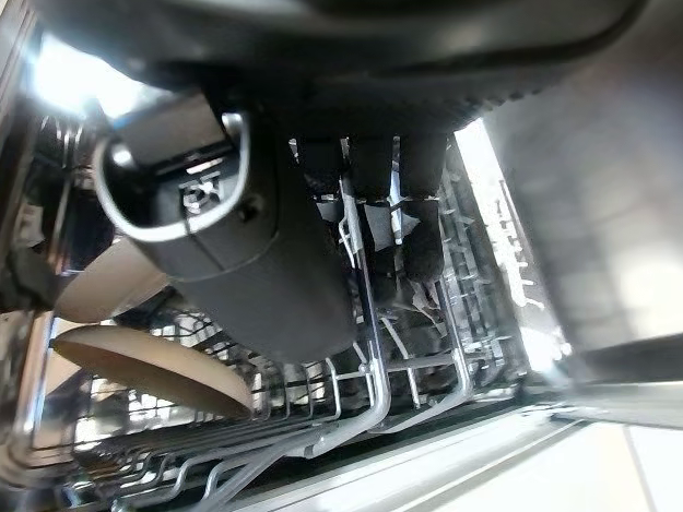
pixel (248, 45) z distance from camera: 5 cm
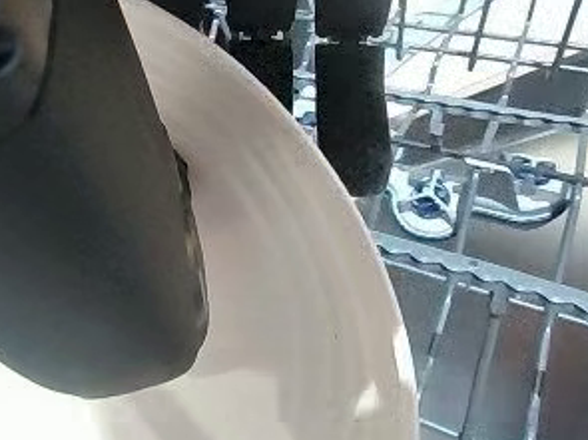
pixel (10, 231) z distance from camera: 6 cm
